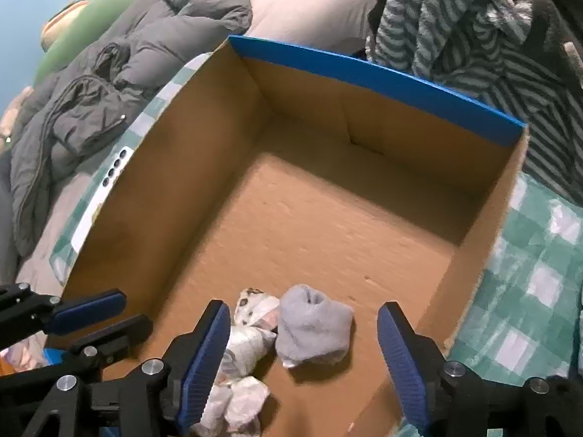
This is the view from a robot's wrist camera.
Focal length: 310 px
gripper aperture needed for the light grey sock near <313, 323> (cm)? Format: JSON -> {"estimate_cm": 5}
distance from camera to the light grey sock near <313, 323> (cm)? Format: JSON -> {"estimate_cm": 18}
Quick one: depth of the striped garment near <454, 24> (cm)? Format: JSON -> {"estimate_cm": 28}
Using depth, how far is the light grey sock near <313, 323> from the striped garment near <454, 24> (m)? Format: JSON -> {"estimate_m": 0.37}
